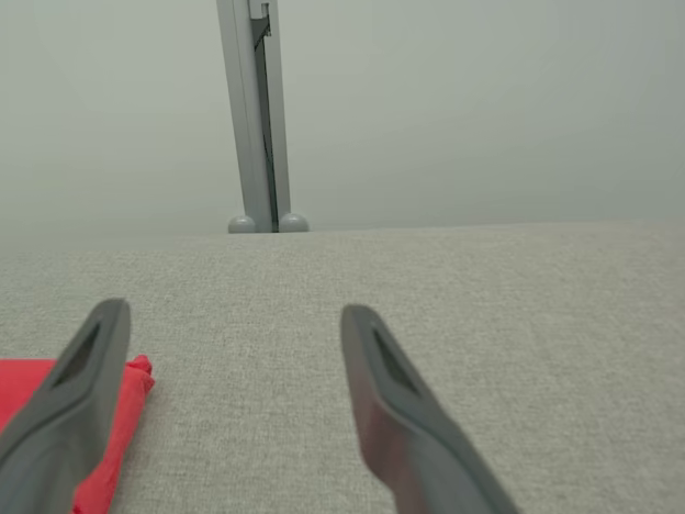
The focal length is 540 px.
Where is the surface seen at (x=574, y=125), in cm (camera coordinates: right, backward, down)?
(25.3, -65.8, -14.5)

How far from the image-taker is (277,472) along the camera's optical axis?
0.218 m

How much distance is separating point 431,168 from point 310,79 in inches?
7.14

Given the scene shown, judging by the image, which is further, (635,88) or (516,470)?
(635,88)

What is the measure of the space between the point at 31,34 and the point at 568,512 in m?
0.693

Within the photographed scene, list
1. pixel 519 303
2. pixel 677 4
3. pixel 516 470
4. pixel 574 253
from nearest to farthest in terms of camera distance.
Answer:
pixel 516 470, pixel 519 303, pixel 574 253, pixel 677 4

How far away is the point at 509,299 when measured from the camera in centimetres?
33.5

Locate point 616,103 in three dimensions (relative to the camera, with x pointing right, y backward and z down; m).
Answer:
(0.291, -0.646, -0.165)

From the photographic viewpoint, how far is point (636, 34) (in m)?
0.611

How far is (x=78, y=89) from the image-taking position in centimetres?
62.6

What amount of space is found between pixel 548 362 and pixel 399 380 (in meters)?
0.215

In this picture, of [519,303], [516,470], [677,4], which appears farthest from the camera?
[677,4]

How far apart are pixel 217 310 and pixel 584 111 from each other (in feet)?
1.669

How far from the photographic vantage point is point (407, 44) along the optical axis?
612 mm

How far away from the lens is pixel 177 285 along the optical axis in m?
0.350

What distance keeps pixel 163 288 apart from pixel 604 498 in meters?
0.263

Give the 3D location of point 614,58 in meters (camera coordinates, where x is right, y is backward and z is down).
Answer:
(0.278, -0.623, -0.206)

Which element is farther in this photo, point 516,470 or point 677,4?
point 677,4

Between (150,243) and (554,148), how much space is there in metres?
0.480

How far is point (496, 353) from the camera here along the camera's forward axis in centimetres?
28.9

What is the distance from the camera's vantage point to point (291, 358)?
0.281 metres

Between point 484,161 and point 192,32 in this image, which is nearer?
point 192,32

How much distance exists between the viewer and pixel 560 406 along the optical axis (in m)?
0.258
